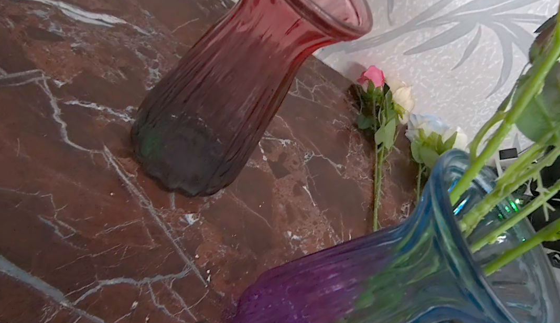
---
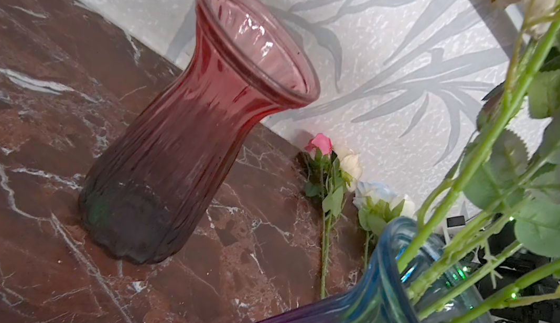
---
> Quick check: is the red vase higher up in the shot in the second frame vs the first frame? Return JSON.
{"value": "no"}
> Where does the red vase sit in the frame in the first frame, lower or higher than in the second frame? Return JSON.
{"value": "higher"}
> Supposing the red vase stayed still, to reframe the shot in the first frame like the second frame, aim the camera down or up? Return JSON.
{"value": "up"}
